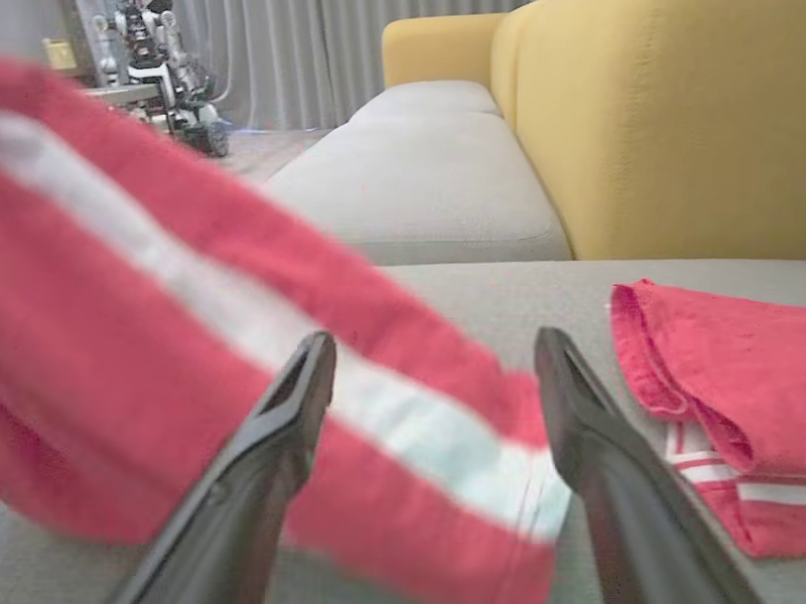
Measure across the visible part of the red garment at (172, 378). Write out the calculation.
Real span ~ 17.1 cm
Edges: (82, 534), (276, 203)
Span in the image = sqrt((276 - 82)**2 + (534 - 203)**2) = 384 px
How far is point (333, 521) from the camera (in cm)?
17.5
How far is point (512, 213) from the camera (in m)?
0.735
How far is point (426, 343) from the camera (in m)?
0.226
